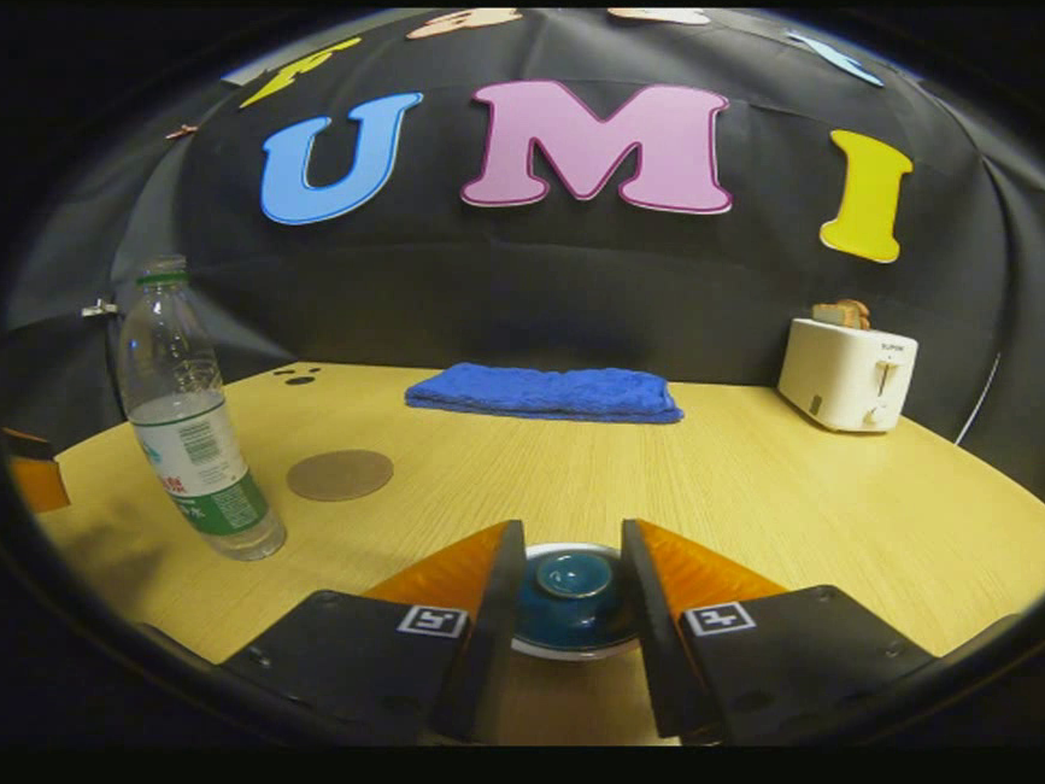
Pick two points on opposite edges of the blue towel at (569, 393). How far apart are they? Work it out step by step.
True size ≈ 37.3 cm
Edges: (410, 387), (670, 397)
Size in the image = √((670 - 410)² + (397 - 387)²) = 260 px
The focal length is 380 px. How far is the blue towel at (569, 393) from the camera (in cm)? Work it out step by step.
Distance = focal length × true size / size in the image = 380 × 37.3 / 260 = 54.5 cm
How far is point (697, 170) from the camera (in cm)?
47.4
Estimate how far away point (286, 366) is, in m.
0.691
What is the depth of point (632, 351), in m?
0.628
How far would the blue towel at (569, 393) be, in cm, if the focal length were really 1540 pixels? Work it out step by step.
Distance = focal length × true size / size in the image = 1540 × 37.3 / 260 = 220.9 cm
